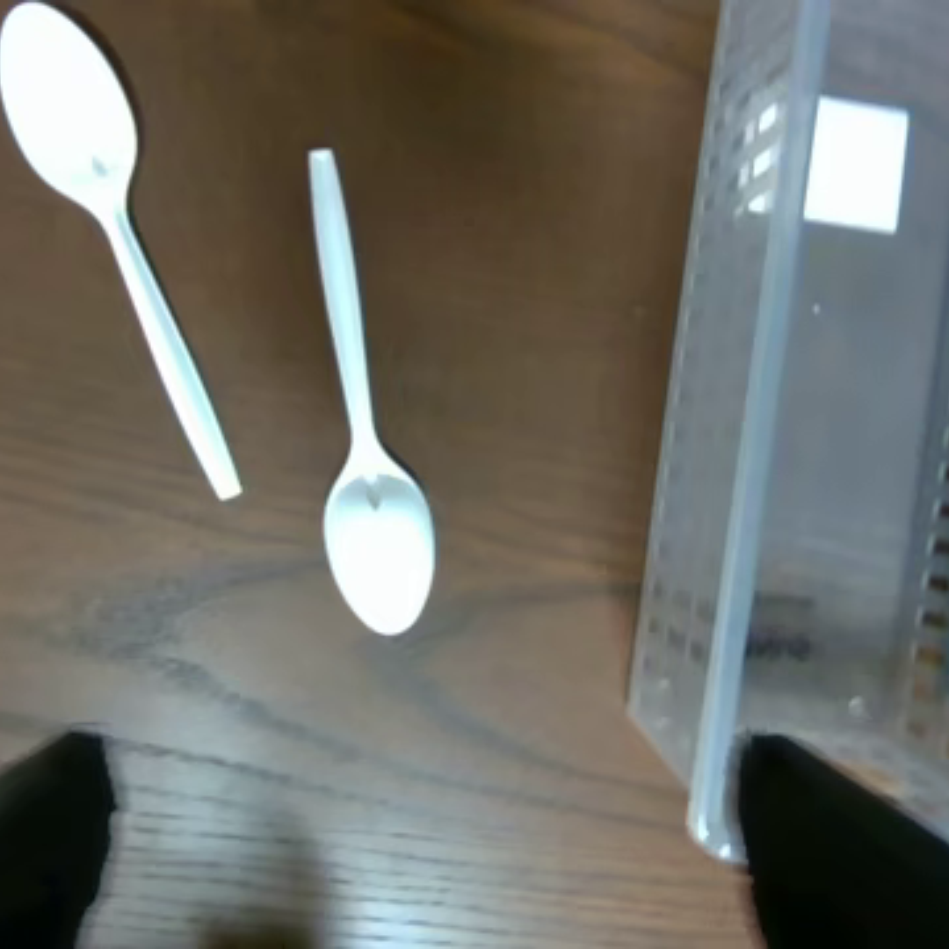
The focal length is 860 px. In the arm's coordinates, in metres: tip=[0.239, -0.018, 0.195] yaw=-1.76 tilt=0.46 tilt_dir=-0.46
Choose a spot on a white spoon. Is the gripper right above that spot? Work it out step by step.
White spoon: at (383, 552)
Going straight down, the gripper lands at: (334, 563)
Gap right in the image ≈ 0.017 m
Gap up in the image ≈ 0.004 m
Image right, in the arm's axes = (cos(yaw), sin(yaw)) = (cos(-1.76), sin(-1.76)) = (-0.188, -0.982)
Image up, in the arm's axes = (-sin(yaw), cos(yaw)) = (0.982, -0.188)
Move = gap right × image right + gap up × image up = 0.017 × (-0.188, -0.982) + 0.004 × (0.982, -0.188) = (0.001, -0.017) m
Goal = tip + move = (0.239, -0.018) + (0.001, -0.017) = (0.240, -0.035) m
Length of the move = √(0.001² + (-0.017)²) = 0.017 m
Lined up (within 0.02 m)? 0.017 < 0.02, so yes
